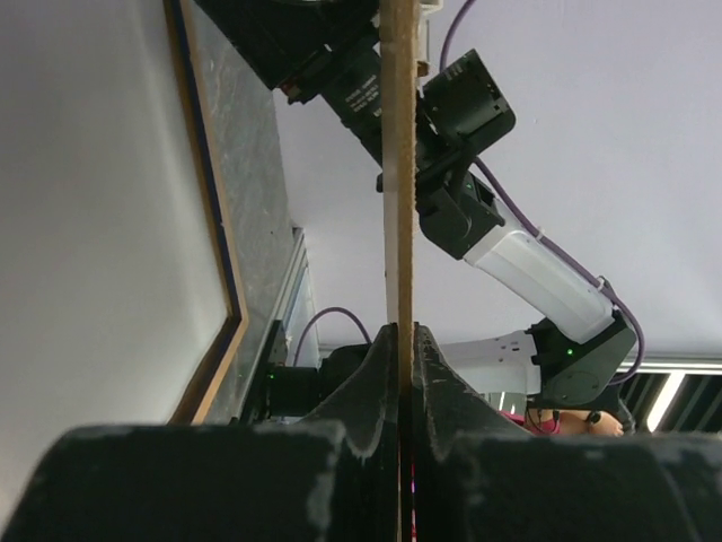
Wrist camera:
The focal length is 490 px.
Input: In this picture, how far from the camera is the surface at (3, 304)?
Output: About 22 centimeters from the camera.
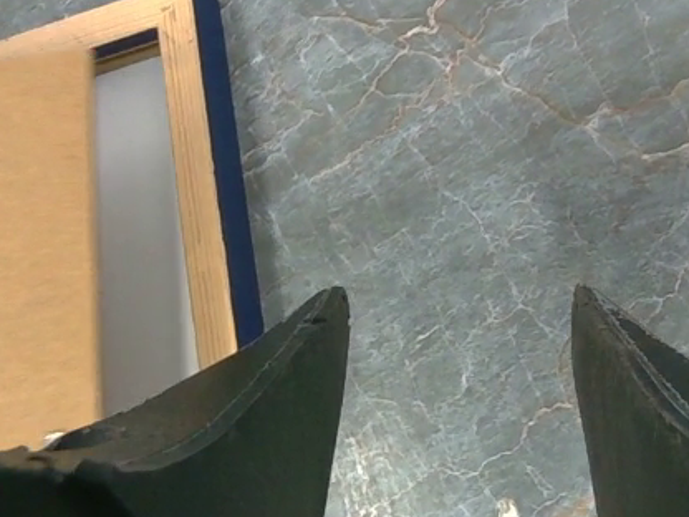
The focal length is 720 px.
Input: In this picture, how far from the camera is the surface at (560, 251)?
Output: About 22 centimeters from the camera.
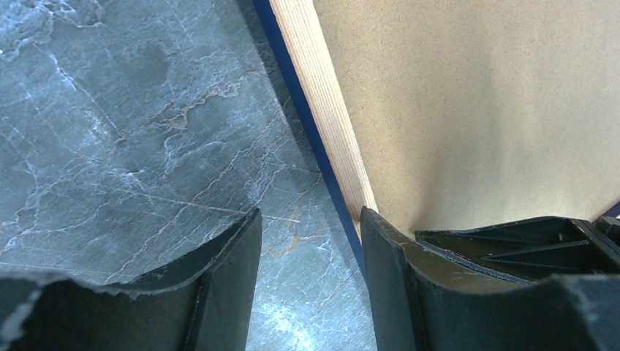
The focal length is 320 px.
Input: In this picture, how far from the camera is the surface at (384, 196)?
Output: About 17 centimeters from the camera.
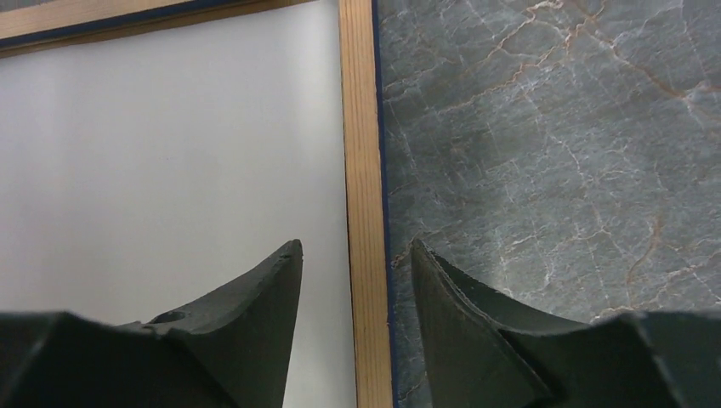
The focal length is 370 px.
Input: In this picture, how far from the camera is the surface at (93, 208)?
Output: About 20 centimeters from the camera.
